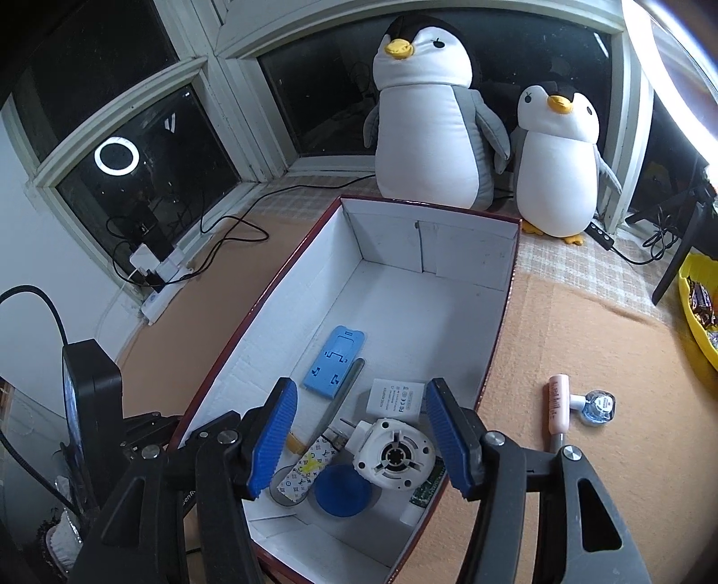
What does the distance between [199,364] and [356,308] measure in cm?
23.5

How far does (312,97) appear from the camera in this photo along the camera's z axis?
1.451 feet

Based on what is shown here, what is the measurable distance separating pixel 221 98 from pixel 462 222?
583mm

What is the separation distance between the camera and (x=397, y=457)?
18.7cm

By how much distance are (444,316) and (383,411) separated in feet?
0.411

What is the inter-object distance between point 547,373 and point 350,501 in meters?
0.220

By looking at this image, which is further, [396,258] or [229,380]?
[396,258]

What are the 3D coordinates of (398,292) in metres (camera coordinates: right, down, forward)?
(0.044, -0.024, 0.325)

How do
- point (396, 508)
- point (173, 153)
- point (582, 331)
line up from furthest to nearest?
point (173, 153), point (582, 331), point (396, 508)

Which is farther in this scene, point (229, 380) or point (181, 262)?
point (181, 262)

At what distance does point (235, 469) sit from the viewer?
2.55 inches

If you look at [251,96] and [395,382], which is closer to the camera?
[395,382]

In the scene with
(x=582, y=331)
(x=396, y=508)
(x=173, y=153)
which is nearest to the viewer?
(x=396, y=508)

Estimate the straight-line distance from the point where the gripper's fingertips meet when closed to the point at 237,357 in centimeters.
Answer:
13.9

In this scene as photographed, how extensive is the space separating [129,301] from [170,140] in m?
0.351

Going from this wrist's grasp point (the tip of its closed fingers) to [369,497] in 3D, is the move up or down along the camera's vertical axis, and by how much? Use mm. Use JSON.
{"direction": "down", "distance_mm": 119}

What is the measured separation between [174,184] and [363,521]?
26.60 inches

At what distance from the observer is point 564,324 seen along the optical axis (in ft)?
0.810

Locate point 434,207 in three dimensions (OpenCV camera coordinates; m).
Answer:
(0.070, -0.099, 0.243)

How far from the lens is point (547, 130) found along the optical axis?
21.4 cm

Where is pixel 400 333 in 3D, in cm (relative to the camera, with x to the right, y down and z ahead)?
(4.2, 2.2, 29.4)

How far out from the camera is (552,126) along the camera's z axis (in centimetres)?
20.5

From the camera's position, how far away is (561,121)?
192 mm

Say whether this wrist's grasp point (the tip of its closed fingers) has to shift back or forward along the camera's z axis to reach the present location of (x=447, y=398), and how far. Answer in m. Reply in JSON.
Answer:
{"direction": "back", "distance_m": 0.032}

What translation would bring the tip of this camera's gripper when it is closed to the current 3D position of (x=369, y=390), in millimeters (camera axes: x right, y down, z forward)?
(8, 40, 137)

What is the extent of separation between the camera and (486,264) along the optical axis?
10.65 inches

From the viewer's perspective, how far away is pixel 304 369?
0.971 feet
